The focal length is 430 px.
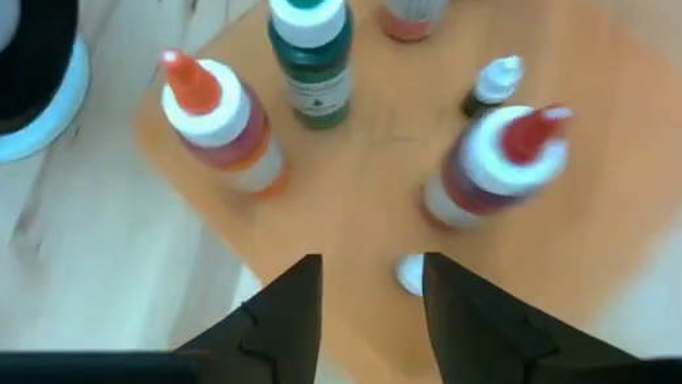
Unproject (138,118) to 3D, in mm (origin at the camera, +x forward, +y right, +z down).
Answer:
(246, -118, -43)

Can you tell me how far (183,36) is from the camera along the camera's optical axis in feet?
0.841

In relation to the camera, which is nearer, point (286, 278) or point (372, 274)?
point (286, 278)

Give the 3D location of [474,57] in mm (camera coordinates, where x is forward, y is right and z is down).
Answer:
(247, 77, -78)

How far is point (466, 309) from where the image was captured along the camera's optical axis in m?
0.076

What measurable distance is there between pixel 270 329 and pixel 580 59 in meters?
0.253

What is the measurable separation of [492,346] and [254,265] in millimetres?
175

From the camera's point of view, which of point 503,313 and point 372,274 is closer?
point 503,313

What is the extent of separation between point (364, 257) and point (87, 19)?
22.4 cm

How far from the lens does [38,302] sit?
22.5 centimetres

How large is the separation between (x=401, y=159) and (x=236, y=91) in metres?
0.119

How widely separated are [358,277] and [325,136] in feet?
0.261

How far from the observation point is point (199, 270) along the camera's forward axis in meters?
0.226

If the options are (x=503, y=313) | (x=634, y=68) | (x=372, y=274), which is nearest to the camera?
(x=503, y=313)

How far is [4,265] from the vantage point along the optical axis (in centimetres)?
22.9

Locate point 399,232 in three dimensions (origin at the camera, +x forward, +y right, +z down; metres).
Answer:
(0.227, 0.031, 0.022)

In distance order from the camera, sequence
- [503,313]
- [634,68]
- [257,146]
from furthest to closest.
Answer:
[634,68], [257,146], [503,313]

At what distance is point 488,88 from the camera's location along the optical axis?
0.210 metres

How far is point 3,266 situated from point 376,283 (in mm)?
205

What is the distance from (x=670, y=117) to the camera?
0.237 m

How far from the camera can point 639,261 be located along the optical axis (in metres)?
0.220

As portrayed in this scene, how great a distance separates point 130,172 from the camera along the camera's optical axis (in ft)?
0.784

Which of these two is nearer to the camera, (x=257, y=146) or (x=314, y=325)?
(x=314, y=325)
